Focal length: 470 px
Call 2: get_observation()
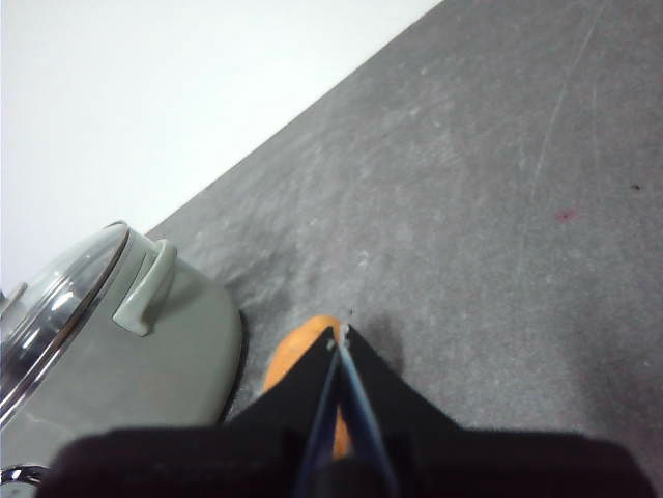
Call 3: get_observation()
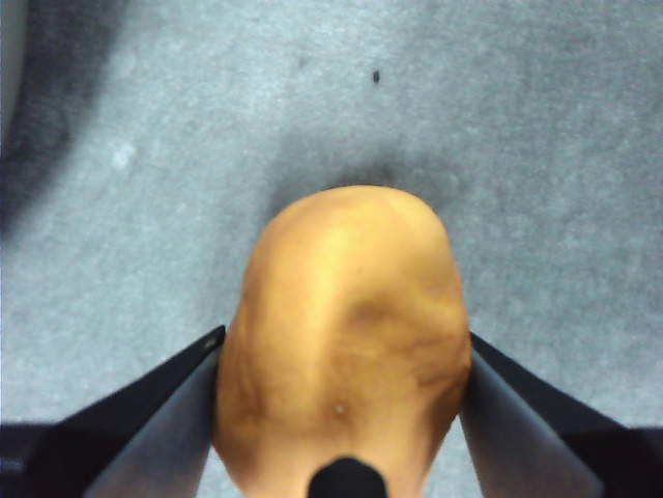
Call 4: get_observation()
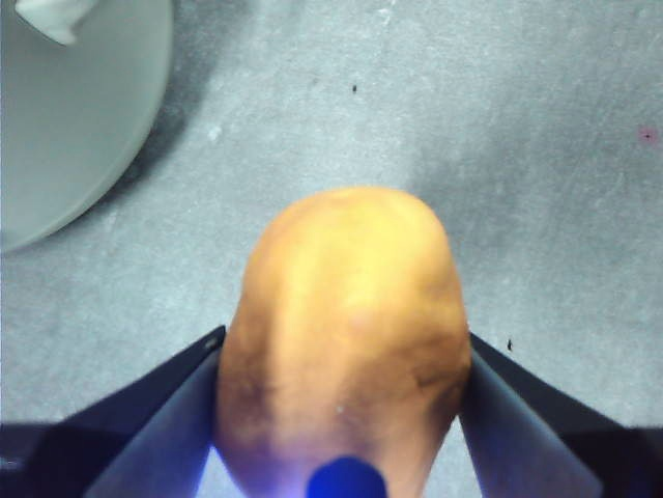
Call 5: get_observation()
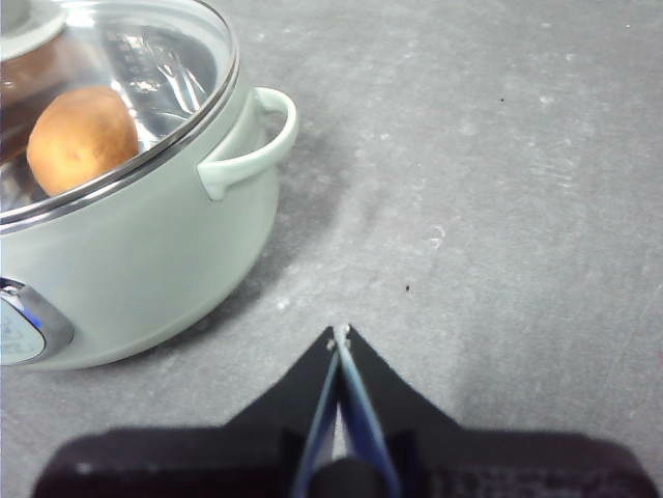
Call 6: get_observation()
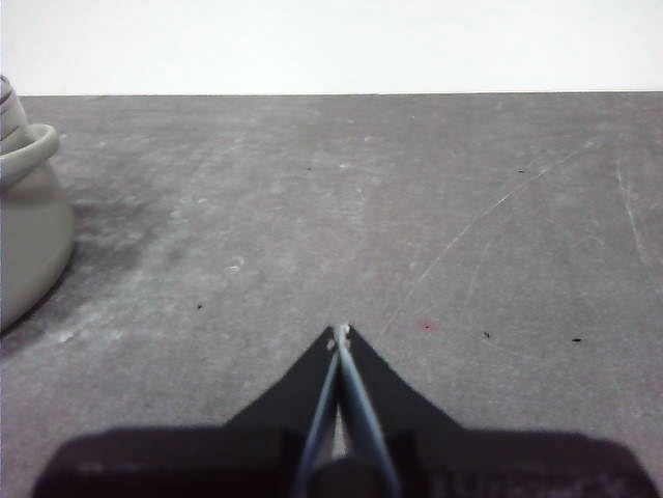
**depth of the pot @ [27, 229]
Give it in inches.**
Around 11.8 inches

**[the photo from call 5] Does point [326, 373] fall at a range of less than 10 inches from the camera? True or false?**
True

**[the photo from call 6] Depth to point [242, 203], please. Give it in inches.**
Around 18.0 inches

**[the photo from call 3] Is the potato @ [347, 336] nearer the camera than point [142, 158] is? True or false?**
True

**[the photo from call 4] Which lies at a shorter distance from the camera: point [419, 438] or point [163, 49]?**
Point [419, 438]

